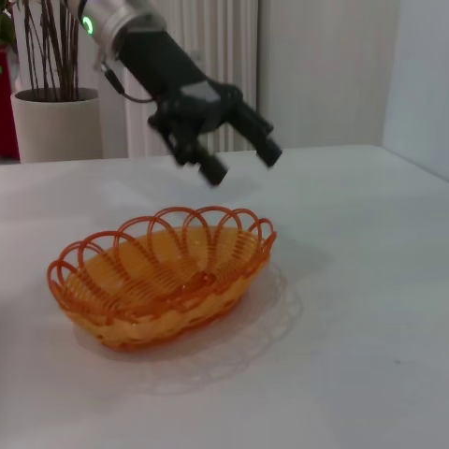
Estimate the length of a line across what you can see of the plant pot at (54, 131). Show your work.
Physical size ≈ 31.8 cm
Edges: (16, 127), (99, 122)
Size in pixels = sqrt((99 - 16)^2 + (127 - 122)^2) = 83 px
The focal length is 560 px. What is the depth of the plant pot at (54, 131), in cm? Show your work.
Distance = focal length * physical size / size in pixels = 560 * 31.8 / 83 = 214.6 cm
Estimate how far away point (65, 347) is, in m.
0.352
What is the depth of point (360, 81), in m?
1.208
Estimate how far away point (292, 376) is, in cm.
33.3
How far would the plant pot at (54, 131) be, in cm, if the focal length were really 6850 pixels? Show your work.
Distance = focal length * physical size / size in pixels = 6850 * 31.8 / 83 = 2624.5 cm
